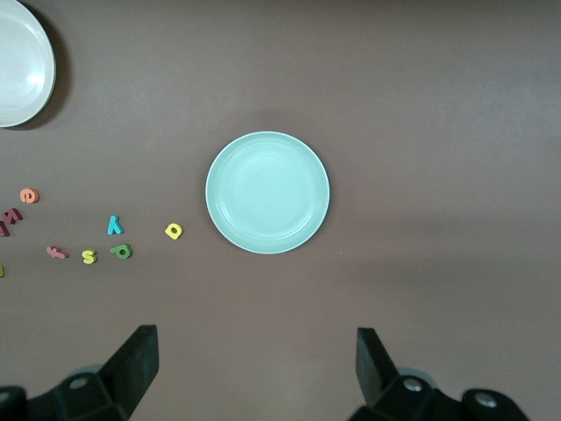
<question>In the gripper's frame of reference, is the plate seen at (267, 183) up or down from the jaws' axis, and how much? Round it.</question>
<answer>Up 6 cm</answer>
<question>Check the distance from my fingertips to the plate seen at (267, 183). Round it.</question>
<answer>Around 41 cm</answer>
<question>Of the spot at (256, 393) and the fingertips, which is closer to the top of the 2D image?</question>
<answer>The fingertips</answer>
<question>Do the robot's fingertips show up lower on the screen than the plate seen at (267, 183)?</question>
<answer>Yes</answer>
